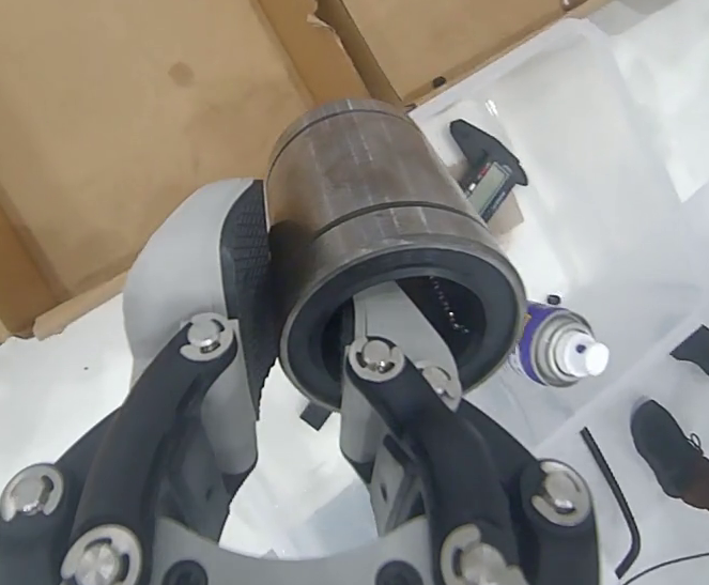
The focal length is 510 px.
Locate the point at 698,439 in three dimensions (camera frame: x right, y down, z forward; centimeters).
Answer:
(80.9, 34.1, 133.3)

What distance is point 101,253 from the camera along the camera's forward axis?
291 mm

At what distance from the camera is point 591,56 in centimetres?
29.2

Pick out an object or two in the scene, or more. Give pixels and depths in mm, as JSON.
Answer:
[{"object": "dark metal cylindrical bearing", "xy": [366, 215], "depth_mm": 113}]

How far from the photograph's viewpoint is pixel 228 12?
303 mm

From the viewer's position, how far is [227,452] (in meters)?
0.10

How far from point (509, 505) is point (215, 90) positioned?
29.6cm

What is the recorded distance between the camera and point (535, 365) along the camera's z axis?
293 millimetres

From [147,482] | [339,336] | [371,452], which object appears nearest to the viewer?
[147,482]

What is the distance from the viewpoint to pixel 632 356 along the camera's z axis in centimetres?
32.7

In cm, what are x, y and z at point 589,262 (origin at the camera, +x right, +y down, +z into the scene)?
(18.0, -2.4, 41.6)

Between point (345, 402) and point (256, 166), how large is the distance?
25.1 centimetres

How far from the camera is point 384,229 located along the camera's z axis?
0.11 m

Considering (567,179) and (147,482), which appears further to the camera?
(567,179)

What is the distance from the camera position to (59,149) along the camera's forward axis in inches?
10.92

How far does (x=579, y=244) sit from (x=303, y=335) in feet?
1.15

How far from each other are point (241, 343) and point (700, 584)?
1800 millimetres

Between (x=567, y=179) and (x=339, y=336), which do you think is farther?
(x=567, y=179)
